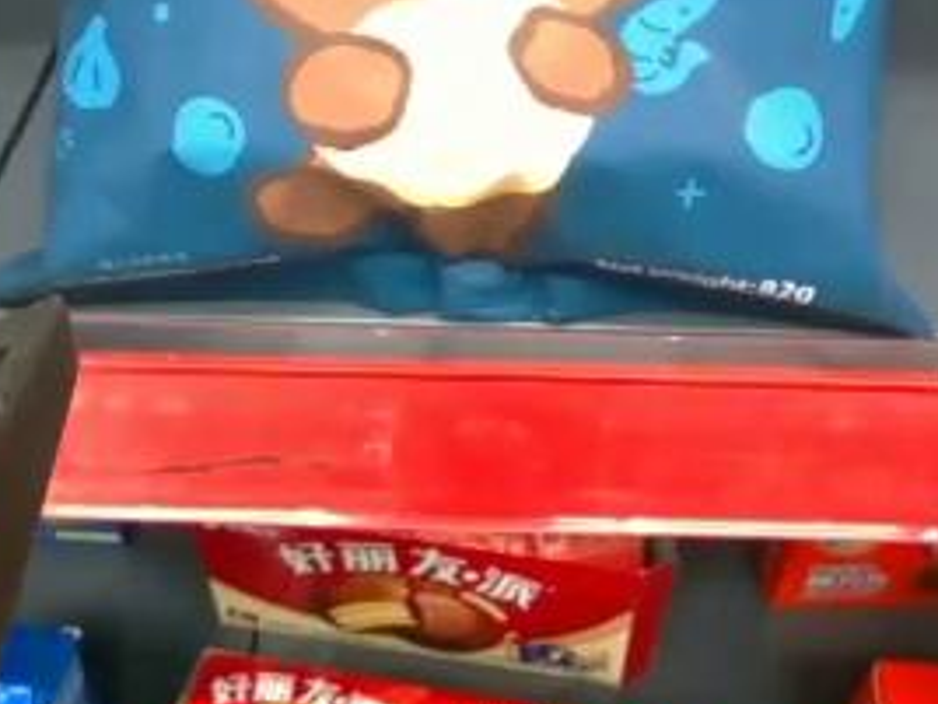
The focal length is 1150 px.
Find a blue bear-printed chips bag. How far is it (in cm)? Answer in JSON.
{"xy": [474, 26], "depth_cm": 21.9}
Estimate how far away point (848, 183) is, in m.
0.235
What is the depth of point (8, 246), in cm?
28.9
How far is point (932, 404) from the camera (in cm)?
25.9
